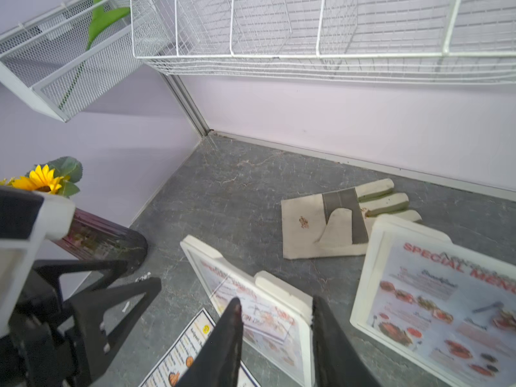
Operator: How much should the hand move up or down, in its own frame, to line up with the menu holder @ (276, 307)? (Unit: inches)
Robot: The TCP, moving up or down in the tool frame to center on the menu holder @ (276, 307), needs to go 3.3 in down.
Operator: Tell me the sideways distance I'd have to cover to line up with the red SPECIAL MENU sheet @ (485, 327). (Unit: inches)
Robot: For the red SPECIAL MENU sheet @ (485, 327): 7.4 in to the right.
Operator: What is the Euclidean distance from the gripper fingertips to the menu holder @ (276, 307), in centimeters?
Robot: Approximately 10.4 cm.
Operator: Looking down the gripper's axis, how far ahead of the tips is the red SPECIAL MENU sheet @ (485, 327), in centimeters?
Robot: The red SPECIAL MENU sheet @ (485, 327) is 6.2 cm ahead.
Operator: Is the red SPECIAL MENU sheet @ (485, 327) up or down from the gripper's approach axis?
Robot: In the gripper's own frame, pointing straight at the red SPECIAL MENU sheet @ (485, 327) requires the gripper to move down.
